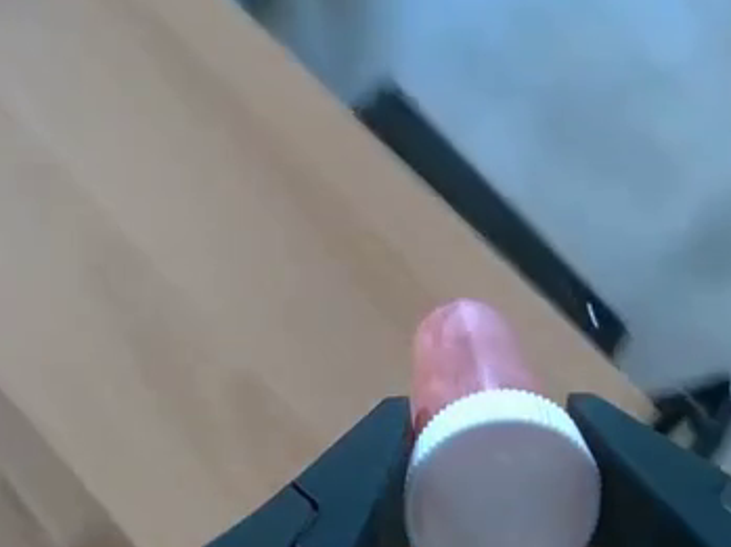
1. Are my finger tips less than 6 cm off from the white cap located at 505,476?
yes
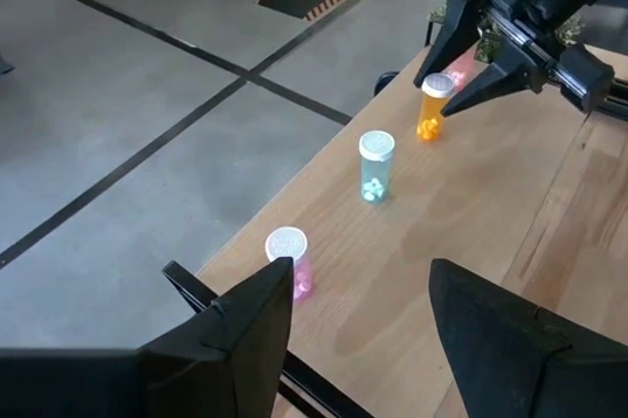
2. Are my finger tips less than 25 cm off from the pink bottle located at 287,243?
yes
